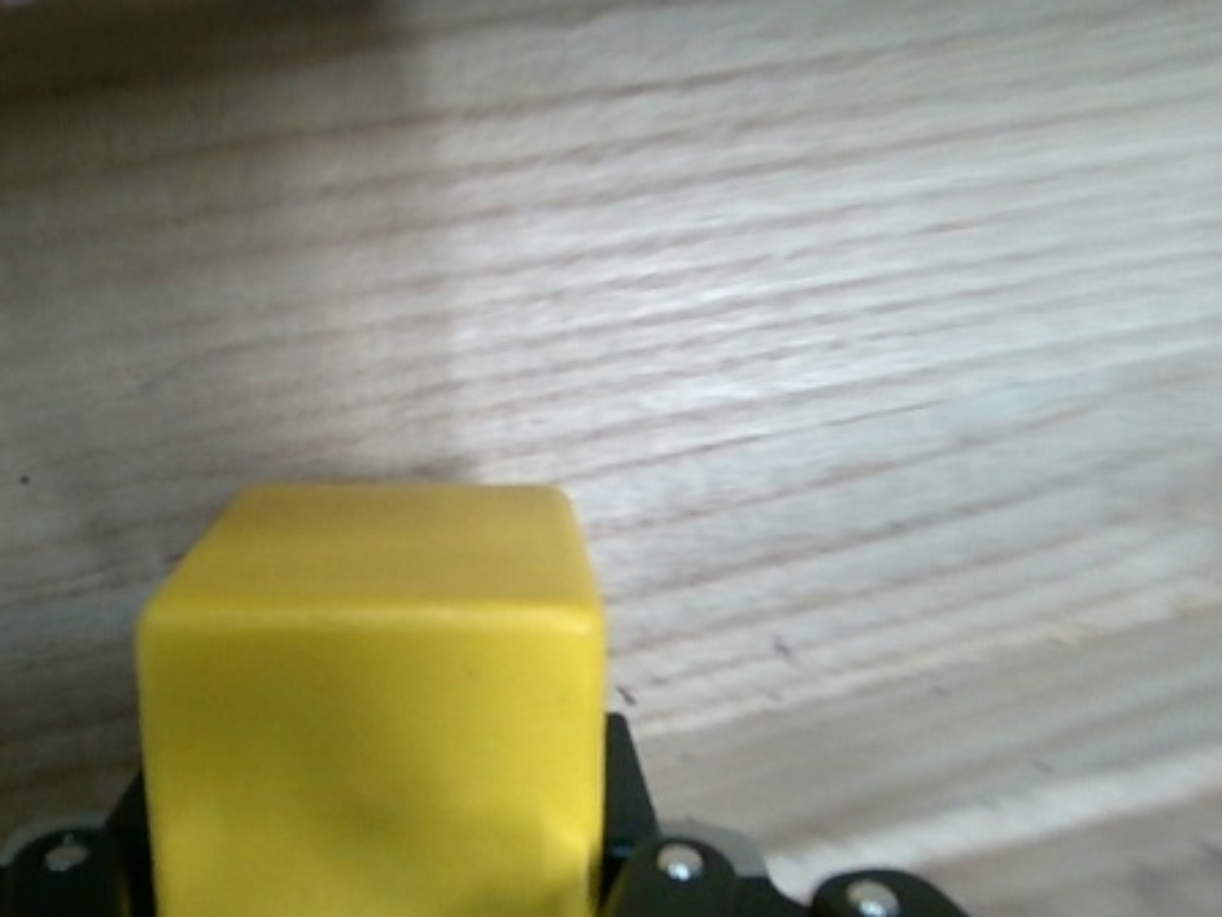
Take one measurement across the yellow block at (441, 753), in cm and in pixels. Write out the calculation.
Actual size ~ 5.0 cm
Edge pixels: (145, 753), (601, 753)
Size in pixels = 601 - 145 = 456 px
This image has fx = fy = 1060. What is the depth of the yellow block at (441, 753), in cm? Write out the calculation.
Distance from the camera = focal length * actual size / size in pixels = 1060 * 5.0 / 456 = 11.6 cm
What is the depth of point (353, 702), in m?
0.11
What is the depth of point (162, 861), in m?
0.12
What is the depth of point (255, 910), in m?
0.12
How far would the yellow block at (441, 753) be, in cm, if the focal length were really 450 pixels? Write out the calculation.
Distance from the camera = focal length * actual size / size in pixels = 450 * 5.0 / 456 = 4.9 cm
